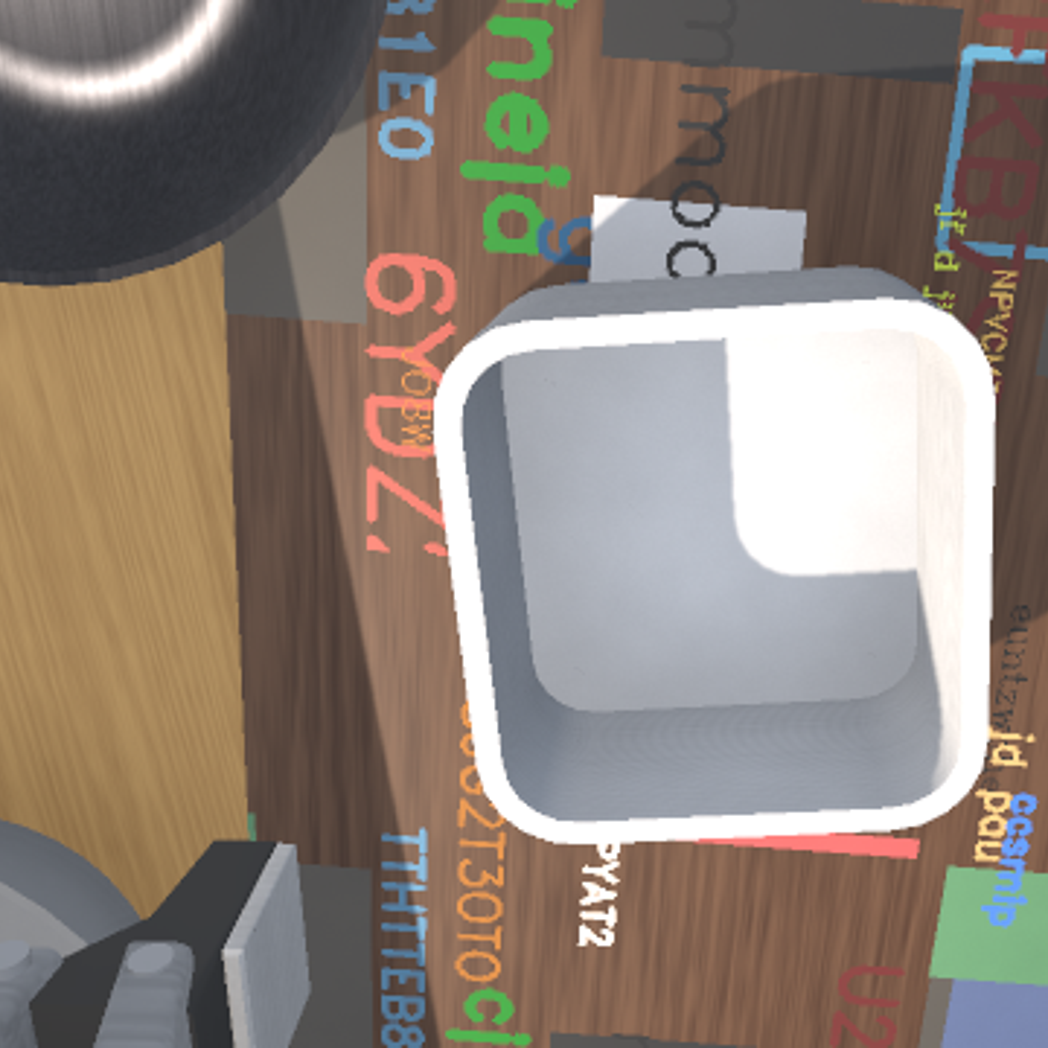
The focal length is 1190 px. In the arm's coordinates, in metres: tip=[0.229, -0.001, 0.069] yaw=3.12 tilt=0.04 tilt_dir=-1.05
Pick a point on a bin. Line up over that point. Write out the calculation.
Bin: pixel (723, 554)
Where the gripper would land: (709, 524)
Offset right in the image ≈ 0.003 m
Offset up in the image ≈ -0.008 m
Image right, in the arm's axes = (cos(yaw), sin(yaw)) = (cos(3.12), sin(3.12)) = (-1.000, 0.022)
Image up, in the arm's axes = (-sin(yaw), cos(yaw)) = (-0.022, -1.000)
Move = offset right * image right + offset up * image up = 0.003 * (-1.000, 0.022) + (-0.008) * (-0.022, -1.000) = (-0.003, 0.008) m
Target = tip + move = (0.229, -0.001) + (-0.003, 0.008) = (0.226, 0.007) m
Length of the move = sqrt((-0.003)^2 + 0.008^2) = 0.009 m
Lined up before the move (within 0.02 m)? 0.009 < 0.02, so yes
